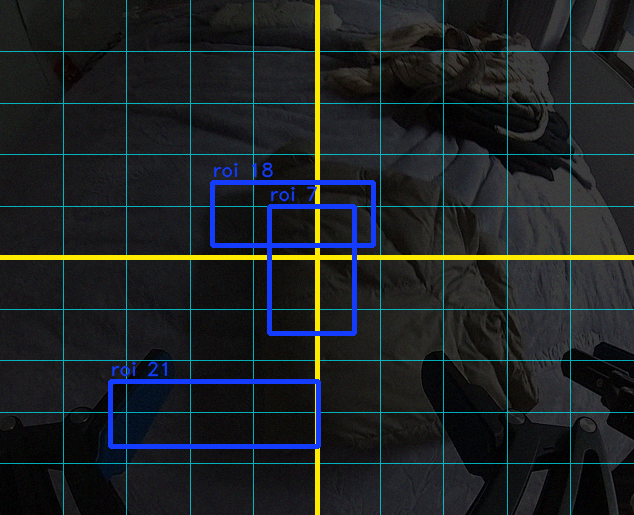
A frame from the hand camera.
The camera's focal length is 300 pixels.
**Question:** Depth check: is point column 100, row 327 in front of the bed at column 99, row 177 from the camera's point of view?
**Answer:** Yes

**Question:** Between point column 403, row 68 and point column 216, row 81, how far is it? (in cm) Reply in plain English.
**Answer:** Roughly 47.6 cm.

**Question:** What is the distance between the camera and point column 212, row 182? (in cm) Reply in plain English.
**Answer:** That's 46.6 cm.

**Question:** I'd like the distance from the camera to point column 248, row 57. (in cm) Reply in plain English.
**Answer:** Depth: 75.3 cm.

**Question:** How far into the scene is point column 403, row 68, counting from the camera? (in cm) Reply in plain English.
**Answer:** Close to 54.7 cm.

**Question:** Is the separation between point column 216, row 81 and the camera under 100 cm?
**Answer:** Yes

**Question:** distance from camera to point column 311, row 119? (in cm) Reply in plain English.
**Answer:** 57.7 cm from the camera.

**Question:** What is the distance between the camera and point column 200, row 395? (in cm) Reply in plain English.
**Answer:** The camera is 30.0 cm from point column 200, row 395.

